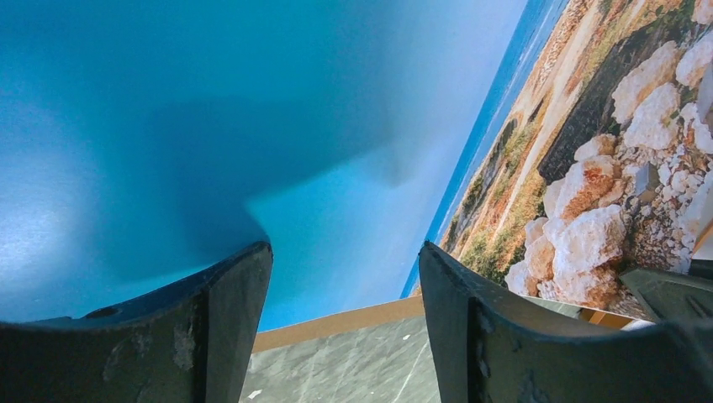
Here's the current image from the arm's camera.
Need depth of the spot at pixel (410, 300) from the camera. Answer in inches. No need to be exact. 9
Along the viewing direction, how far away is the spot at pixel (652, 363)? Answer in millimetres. 36
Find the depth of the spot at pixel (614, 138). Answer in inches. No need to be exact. 9
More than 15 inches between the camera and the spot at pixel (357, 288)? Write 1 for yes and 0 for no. 0
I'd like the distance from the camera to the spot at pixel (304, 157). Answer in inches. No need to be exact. 5
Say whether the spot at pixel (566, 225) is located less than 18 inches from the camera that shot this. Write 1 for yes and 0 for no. 1
